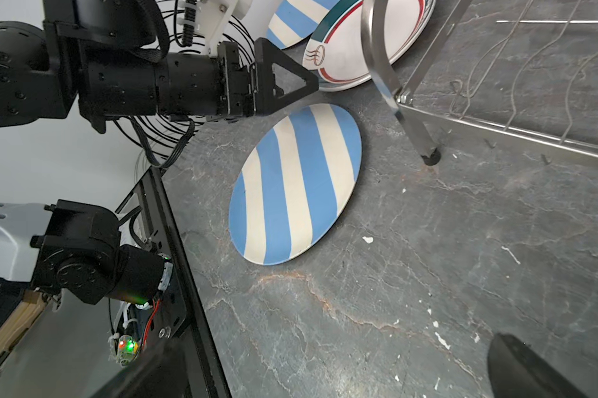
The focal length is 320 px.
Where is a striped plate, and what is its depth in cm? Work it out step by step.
Location: (299, 173)
Edges: (244, 258), (345, 110)
Size in pixels = sqrt((345 - 244)**2 + (258 - 110)**2) = 179 px
Actual size ~ 20.1 cm
Depth = focal length * actual size / size in pixels = 320 * 20.1 / 179 = 35.9 cm
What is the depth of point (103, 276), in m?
0.36
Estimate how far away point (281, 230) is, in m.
0.35
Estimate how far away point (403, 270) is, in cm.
26.0
